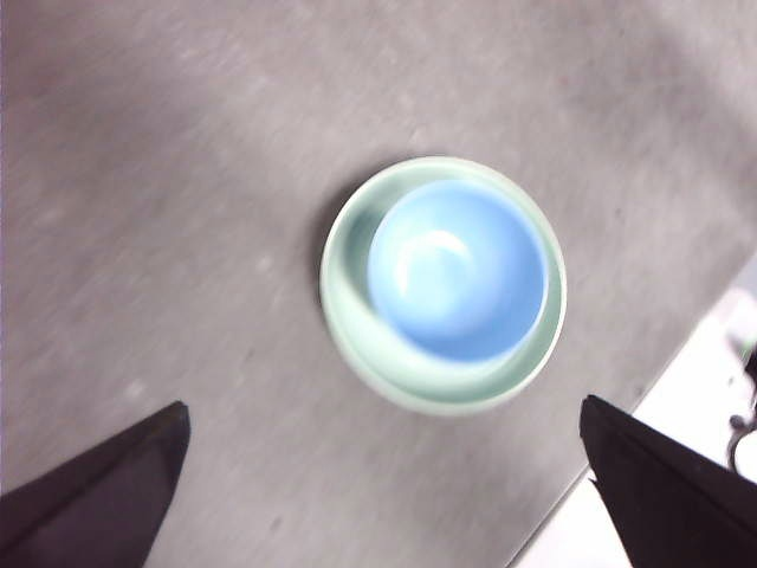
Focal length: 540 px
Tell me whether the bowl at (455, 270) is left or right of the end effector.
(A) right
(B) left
A
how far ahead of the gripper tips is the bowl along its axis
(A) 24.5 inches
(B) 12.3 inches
B
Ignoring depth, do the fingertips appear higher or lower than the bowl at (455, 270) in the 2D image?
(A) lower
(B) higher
A
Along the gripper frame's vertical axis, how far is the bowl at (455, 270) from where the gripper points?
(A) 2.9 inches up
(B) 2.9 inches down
B
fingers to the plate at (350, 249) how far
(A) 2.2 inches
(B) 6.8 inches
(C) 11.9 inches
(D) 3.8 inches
C
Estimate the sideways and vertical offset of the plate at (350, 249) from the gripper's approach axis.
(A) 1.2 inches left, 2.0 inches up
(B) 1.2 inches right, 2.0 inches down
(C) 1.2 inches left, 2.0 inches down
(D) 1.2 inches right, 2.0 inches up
C
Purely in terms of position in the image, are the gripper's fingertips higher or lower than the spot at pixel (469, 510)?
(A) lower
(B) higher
B
